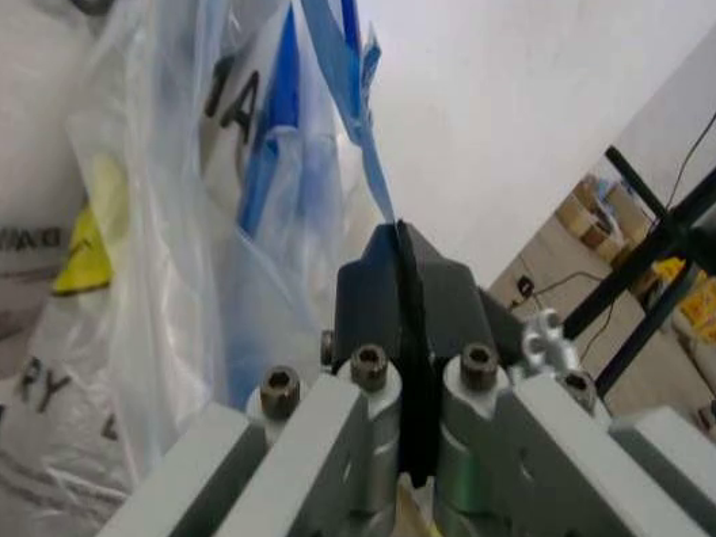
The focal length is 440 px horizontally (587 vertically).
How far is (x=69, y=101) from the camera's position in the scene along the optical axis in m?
0.266

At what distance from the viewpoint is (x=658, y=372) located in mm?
2615

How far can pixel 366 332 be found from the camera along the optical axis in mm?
99

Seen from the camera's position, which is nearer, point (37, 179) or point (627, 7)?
point (37, 179)

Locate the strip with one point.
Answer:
(349, 86)

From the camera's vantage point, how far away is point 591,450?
63 mm

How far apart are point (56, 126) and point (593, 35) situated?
48.7cm

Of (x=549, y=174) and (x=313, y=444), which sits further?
(x=549, y=174)

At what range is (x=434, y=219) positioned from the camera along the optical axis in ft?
1.764

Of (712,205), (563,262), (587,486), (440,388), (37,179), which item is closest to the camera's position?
(587,486)

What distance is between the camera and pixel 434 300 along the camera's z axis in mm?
105

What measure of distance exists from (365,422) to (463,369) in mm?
21

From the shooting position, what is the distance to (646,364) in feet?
8.431

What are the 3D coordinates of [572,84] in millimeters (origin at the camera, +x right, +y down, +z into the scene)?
(242, -155, 487)

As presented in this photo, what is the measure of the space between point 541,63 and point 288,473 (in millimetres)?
473

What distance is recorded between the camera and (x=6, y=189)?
274 mm

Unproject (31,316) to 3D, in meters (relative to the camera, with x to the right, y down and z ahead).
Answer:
(-0.247, 0.027, 0.333)

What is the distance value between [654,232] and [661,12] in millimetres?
792
